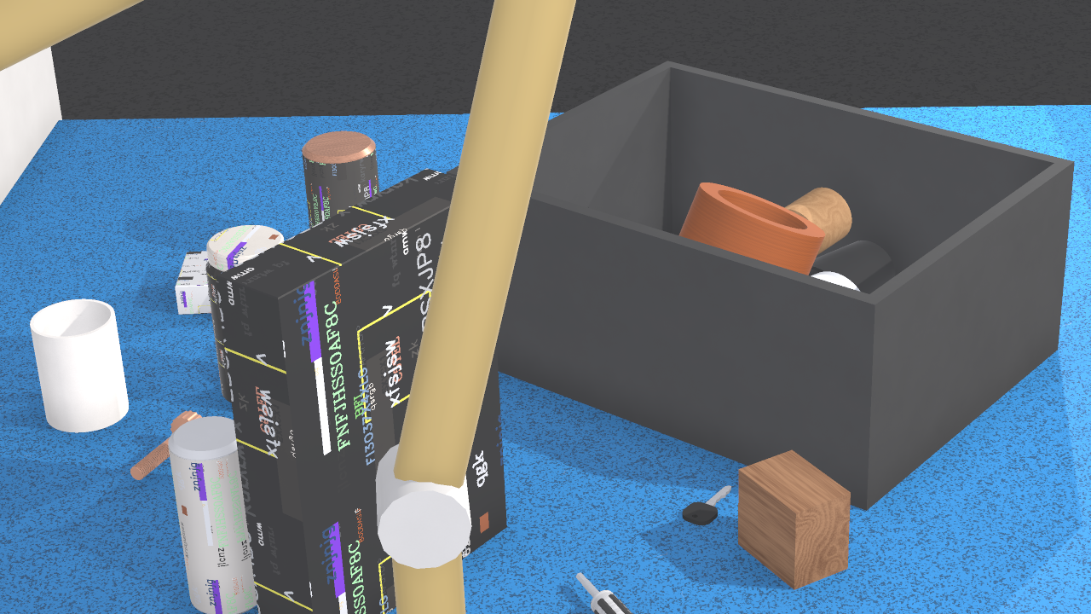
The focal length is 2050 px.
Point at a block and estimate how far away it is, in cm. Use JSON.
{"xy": [793, 518], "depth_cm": 139.0}
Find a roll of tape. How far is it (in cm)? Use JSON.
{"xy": [751, 231], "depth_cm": 156.0}
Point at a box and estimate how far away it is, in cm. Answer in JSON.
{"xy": [339, 396], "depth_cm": 130.5}
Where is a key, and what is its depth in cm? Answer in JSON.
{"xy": [704, 510], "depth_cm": 150.1}
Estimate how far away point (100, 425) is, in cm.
164.3
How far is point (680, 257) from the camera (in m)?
1.521
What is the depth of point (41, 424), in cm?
165.5
